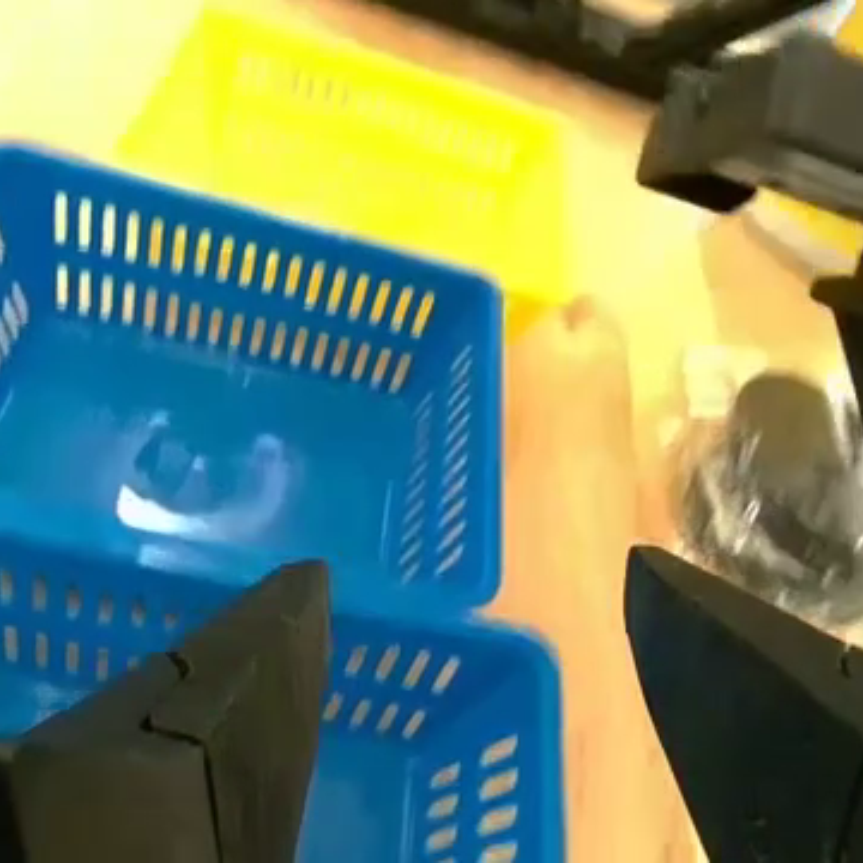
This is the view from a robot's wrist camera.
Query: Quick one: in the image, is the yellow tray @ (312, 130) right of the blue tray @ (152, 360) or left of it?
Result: right
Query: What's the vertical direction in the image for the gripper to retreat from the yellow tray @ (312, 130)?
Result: down
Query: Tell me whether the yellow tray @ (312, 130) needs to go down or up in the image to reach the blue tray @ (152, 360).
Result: down
